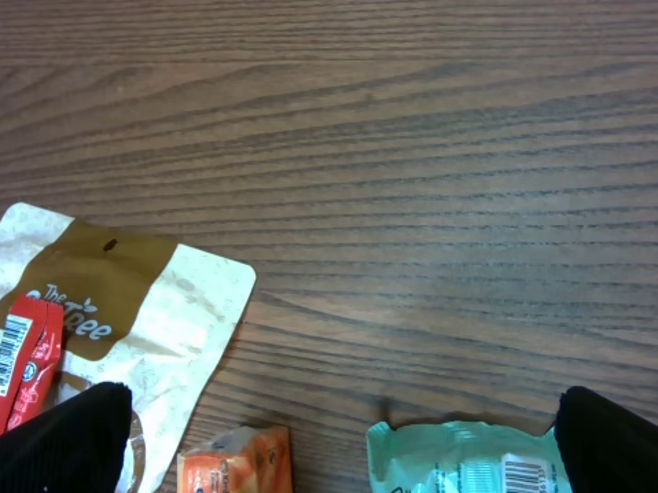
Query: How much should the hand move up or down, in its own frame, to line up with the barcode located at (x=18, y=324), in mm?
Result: down 41
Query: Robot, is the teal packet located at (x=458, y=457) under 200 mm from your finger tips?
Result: Yes.
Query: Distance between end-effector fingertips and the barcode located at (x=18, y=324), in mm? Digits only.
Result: 175
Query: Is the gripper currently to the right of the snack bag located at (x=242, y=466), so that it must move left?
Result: Yes.
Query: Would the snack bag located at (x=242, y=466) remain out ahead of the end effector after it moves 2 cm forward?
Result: Yes.
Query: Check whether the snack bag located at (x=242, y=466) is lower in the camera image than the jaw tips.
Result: Yes.
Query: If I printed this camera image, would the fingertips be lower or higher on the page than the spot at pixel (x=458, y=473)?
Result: Higher.
